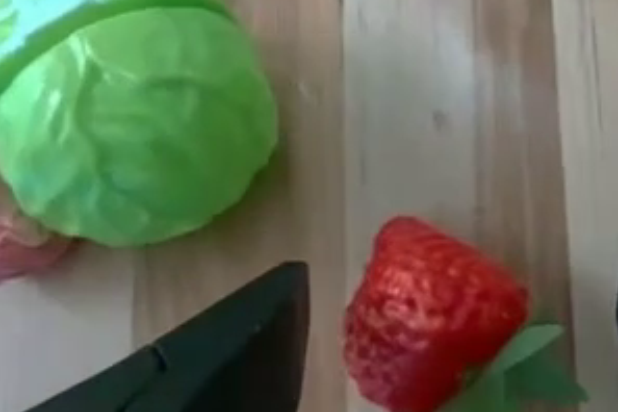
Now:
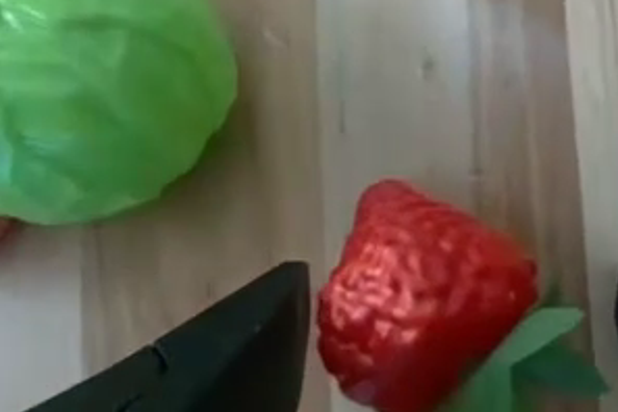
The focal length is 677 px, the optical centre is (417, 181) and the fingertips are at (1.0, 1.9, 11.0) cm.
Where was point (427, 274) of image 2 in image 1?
[437, 295]
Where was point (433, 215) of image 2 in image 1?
[442, 246]
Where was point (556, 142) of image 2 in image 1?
[547, 184]
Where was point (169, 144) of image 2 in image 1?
[222, 181]
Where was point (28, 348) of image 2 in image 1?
[82, 352]
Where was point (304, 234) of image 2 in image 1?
[328, 259]
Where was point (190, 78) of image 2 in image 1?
[243, 127]
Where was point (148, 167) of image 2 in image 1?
[205, 200]
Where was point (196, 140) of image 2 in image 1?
[243, 178]
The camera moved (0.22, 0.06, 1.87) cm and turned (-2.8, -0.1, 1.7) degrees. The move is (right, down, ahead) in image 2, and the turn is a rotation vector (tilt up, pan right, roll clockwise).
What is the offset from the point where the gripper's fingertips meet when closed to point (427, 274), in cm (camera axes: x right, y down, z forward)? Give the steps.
Same point in image 1: (437, 295)
Lens distortion: small
Without the rotation = (437, 295) rotated by (2.8, 0.1, -1.7) degrees = (441, 261)
Shift in x = 441 - 427 = 14 px
Pixels from centre = 441 - 417 = 24 px
Depth = (focal length · move right - pixels from centre · move ahead) / shift = (677 · 0.22 - 24 · 1.87) / 14 = (148.94 - 44.88) / 14 = 104.06 / 14 = 7.4 cm
Right of the camera = (x - centre x) · depth / focal length = (427 - 417) · 7.4 / 677 = 0.1 cm
Down from the camera = (y - centre y) · depth / focal length = (274 - 181) · 7.4 / 677 = 1.0 cm
From the fingertips = (right, down, depth) - fingertips = (0.1, 1.0, 7.4) - (1.0, 1.9, 11.0) = (-0.9, -0.9, -3.6) cm
Between the fingers? no
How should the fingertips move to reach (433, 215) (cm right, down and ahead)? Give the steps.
Same point in image 1: (442, 246)
Lens distortion: small, but there's too little parallax to triangulate reliably
Depth ≈ 9.1 cm
Right of the camera = (x - centre x) · depth / focal length = (433 - 417) · 9.1 / 677 = 0.2 cm
Down from the camera = (y - centre y) · depth / focal length = (215 - 181) · 9.1 / 677 = 0.5 cm
From the fingertips = (right, down, depth) - fingertips = (0.2, 0.5, 9.1) - (1.0, 1.9, 11.0) = (-0.8, -1.4, -1.9) cm
Between the fingers? no
